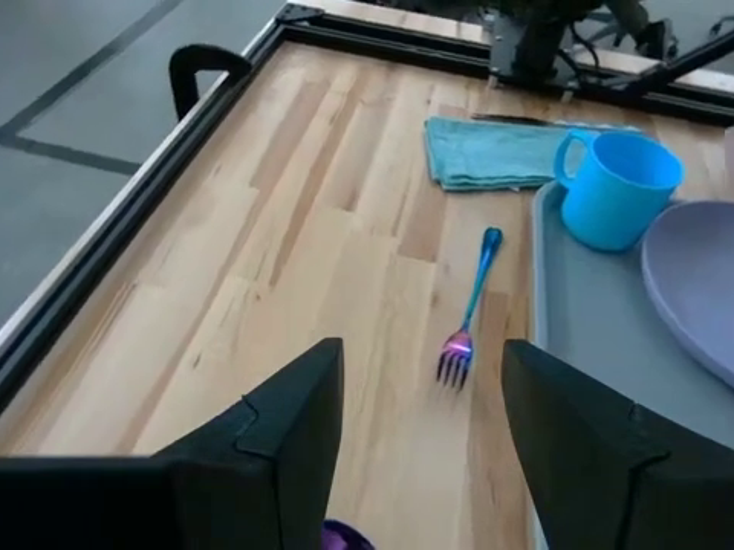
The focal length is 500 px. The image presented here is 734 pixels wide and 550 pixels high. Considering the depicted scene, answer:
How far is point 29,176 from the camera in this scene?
5.667ft

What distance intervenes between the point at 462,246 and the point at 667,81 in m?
0.444

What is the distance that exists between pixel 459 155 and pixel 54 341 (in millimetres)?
443

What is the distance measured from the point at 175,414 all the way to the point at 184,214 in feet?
0.681

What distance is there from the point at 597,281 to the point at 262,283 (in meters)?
0.311

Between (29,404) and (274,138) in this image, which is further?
(274,138)

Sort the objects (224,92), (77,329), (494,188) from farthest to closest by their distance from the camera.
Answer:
(224,92), (494,188), (77,329)

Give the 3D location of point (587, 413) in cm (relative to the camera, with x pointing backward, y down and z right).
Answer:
(-7.0, 2.0, 3.2)

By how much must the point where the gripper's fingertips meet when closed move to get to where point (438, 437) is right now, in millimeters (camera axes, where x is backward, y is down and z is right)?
(-245, 97, 37)

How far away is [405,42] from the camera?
0.743 metres

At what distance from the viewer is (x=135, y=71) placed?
225.9 cm

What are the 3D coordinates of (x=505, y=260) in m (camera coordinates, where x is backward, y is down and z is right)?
(-0.477, -0.014, 0.135)

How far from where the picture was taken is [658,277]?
463 mm

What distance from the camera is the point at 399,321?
42.0 centimetres

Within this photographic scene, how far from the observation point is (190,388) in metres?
0.365

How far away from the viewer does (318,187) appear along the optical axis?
52.5 cm

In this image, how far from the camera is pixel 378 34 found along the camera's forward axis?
2.449 feet

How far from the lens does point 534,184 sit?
55.5 centimetres

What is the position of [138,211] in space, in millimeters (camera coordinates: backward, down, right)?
(-466, -59, -212)

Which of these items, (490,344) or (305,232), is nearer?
(490,344)

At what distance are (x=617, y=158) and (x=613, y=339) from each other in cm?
18.4

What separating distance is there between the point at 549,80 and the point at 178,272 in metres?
0.571

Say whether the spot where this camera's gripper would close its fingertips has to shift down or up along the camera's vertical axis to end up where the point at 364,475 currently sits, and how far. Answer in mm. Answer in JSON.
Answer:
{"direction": "down", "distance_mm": 116}

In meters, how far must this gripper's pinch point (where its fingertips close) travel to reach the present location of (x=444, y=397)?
0.280

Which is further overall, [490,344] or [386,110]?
[386,110]

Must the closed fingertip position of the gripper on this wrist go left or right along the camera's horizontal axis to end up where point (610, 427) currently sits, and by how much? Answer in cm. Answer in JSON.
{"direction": "right", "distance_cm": 1.9}

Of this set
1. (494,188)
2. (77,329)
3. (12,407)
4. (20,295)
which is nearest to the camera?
(12,407)
